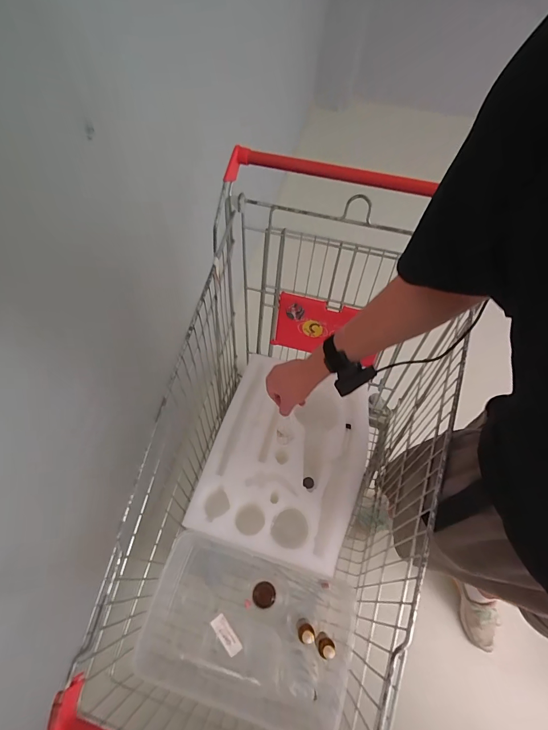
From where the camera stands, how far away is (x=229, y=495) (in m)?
0.719

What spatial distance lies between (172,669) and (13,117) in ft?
3.009

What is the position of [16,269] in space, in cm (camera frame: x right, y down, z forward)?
(-49.8, -18.4, 67.3)

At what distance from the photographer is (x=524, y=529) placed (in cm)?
42.5

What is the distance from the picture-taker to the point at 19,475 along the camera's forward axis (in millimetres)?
821

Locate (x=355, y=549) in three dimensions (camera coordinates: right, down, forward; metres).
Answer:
(0.188, 0.428, 0.808)

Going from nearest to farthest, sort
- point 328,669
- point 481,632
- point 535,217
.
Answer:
1. point 535,217
2. point 328,669
3. point 481,632

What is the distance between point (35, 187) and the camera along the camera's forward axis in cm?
53.9

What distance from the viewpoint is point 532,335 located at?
450 millimetres

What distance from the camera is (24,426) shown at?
0.814 metres

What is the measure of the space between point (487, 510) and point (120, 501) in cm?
87.2

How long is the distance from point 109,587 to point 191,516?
22.9cm

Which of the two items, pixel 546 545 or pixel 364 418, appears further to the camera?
pixel 364 418

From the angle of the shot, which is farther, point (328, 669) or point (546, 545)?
point (328, 669)

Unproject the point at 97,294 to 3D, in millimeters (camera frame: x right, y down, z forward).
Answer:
(-384, -153, 756)

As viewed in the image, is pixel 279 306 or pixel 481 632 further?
pixel 481 632

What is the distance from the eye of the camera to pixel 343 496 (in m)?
0.722

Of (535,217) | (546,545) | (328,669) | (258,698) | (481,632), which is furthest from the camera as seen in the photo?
(481,632)

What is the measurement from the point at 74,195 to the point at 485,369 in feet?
2.350

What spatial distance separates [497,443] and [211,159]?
0.762m

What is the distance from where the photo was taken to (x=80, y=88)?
395mm

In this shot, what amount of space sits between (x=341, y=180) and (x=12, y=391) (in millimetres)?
847

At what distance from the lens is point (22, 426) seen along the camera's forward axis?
2.669 feet
